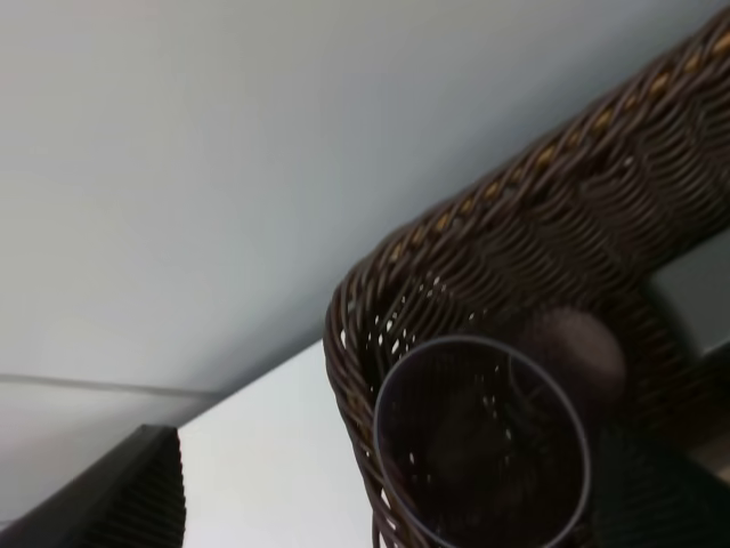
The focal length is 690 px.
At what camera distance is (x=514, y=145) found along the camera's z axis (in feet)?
1.009

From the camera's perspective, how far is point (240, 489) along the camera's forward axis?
0.365 meters

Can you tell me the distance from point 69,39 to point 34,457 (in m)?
0.298

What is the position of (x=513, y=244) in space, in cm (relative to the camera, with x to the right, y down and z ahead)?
(5.5, -1.0, 25.6)

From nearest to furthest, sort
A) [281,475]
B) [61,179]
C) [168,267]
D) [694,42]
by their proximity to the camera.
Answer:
[694,42], [61,179], [168,267], [281,475]

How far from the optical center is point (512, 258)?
0.263 m

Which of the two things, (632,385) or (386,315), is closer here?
(386,315)

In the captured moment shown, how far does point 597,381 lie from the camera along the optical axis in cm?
28.6

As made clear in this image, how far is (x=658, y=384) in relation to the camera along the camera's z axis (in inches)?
11.10

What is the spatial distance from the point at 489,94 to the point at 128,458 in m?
0.217

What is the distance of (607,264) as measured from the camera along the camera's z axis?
0.909ft

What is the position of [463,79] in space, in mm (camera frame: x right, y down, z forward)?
(37, -72, 263)

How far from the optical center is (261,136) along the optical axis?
0.823 ft

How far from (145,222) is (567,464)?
19.7 cm

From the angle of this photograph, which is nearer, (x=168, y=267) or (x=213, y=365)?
(x=168, y=267)

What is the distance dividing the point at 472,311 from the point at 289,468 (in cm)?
13.8

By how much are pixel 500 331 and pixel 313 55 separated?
0.140 meters

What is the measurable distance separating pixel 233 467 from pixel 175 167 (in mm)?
186

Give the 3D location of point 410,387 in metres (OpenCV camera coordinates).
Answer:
(0.017, 0.044, 0.264)

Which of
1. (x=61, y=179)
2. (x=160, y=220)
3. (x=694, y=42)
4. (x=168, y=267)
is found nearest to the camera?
(x=694, y=42)

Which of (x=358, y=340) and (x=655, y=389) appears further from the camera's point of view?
(x=655, y=389)

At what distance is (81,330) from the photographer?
0.317 meters

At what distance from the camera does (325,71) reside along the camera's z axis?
236 millimetres
